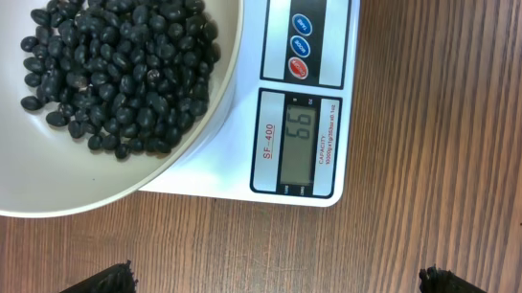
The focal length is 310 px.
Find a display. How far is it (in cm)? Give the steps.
Pixel: (297, 157)
Edge pixels: (296, 184), (302, 107)
Size in the image = √((302 - 296)² + (184 - 107)²) = 77 px
Real size ≈ 5.1 cm
Depth = focal length · real size / size in the image = 310 · 5.1 / 77 = 20.5 cm
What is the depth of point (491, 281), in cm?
22.0
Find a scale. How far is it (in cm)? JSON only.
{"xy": [273, 157], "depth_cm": 20.2}
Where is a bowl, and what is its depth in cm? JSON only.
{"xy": [46, 178], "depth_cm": 16.0}
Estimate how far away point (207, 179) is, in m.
0.20
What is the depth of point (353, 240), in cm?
22.1
